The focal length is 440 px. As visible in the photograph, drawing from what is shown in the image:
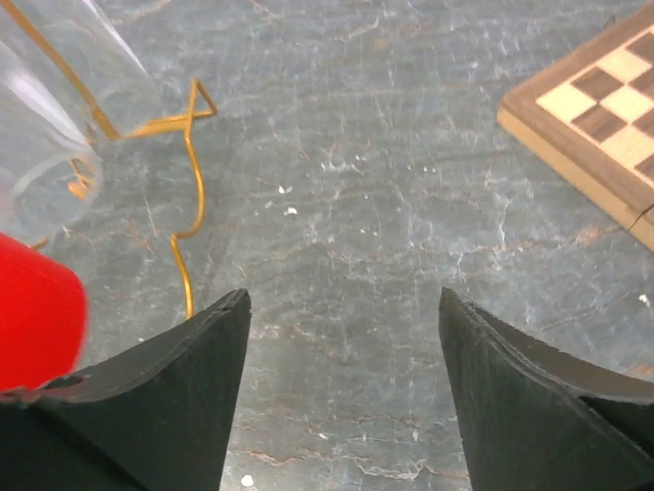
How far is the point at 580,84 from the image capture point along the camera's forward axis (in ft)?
1.15

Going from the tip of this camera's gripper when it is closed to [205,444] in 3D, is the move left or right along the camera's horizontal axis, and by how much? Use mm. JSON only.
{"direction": "left", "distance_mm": 34}

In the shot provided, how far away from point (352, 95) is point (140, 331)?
282 mm

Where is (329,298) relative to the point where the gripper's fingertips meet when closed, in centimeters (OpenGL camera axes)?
(-0.3, -2.2, -18.2)

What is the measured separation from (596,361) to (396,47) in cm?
34.2

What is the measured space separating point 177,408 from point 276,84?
41.8 centimetres

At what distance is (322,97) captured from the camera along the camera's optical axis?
43.3 cm

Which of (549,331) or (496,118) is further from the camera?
(496,118)

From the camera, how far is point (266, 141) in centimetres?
41.9

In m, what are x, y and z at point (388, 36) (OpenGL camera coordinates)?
(0.065, 0.219, -0.458)

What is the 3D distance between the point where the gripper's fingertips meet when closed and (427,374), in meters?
0.17

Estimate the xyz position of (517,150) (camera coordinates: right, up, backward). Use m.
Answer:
(0.159, 0.079, -0.360)

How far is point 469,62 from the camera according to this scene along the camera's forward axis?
41.8 cm

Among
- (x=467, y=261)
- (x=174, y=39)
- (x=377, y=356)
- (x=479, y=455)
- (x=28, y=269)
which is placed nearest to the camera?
(x=479, y=455)

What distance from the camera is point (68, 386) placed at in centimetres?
7.3

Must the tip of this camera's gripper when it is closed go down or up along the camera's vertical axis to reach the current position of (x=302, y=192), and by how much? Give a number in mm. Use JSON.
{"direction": "up", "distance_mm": 63}

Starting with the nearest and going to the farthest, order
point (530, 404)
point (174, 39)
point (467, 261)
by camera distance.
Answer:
point (530, 404)
point (467, 261)
point (174, 39)

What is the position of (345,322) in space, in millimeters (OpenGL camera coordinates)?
(14, -56, -319)

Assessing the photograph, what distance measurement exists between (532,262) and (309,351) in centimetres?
17.4

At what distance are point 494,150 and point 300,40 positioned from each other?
250mm

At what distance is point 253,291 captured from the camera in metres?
0.35

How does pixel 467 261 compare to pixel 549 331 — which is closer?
pixel 549 331

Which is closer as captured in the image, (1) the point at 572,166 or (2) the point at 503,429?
(2) the point at 503,429

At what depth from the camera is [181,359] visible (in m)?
0.09

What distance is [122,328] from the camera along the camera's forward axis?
353 millimetres

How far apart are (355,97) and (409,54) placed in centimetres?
7.6

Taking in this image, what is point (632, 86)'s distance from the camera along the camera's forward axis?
1.111 ft
